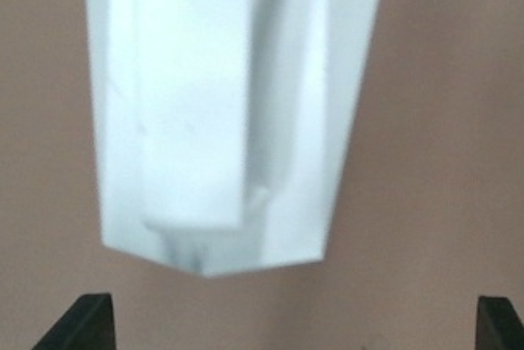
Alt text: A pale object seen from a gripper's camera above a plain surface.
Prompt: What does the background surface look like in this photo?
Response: It is a plain brown or tan surface.

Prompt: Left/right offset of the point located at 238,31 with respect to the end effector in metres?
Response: left: 0.010 meters

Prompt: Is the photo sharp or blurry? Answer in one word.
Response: Blurry

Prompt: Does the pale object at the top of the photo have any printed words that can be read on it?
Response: No, there are no readable words on it, only plain areas with some soft shading.

